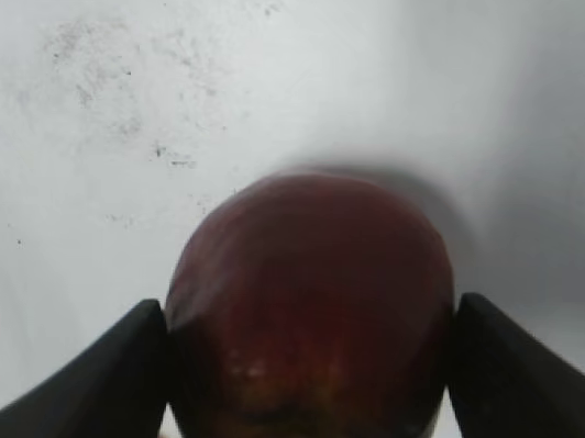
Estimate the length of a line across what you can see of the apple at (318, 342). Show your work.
Real size ~ 5.7 cm
Opposite edges: (174, 342), (448, 342)
Apparent size = 448 - 174 = 274 px
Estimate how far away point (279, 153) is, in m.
0.160
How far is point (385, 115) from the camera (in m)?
0.152
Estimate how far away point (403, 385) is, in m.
0.102
